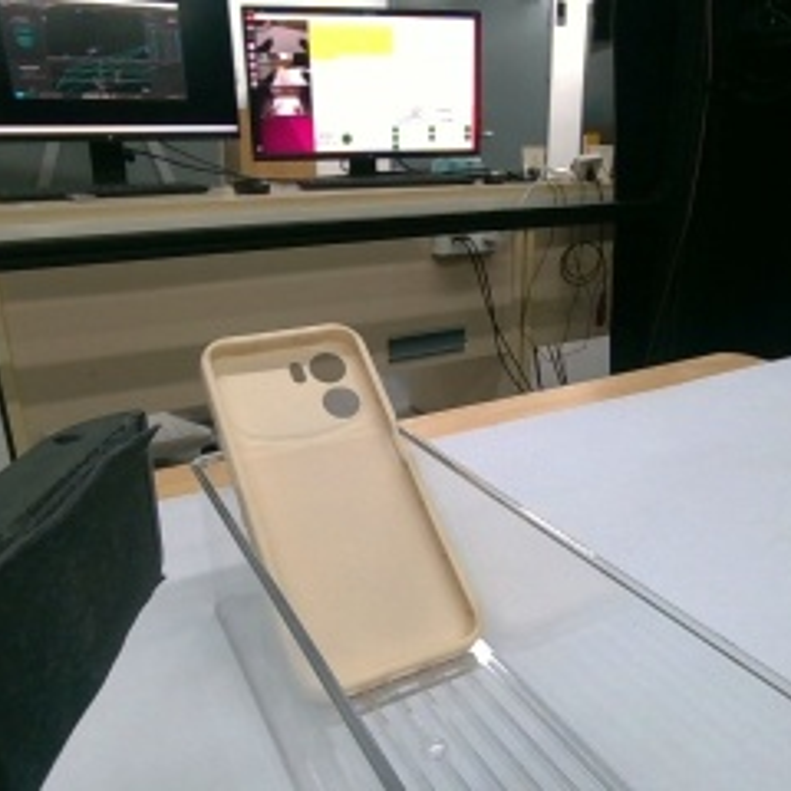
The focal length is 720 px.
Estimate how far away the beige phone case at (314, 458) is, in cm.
32.9
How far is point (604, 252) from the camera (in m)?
1.921
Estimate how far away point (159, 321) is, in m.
1.439
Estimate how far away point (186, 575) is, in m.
0.357
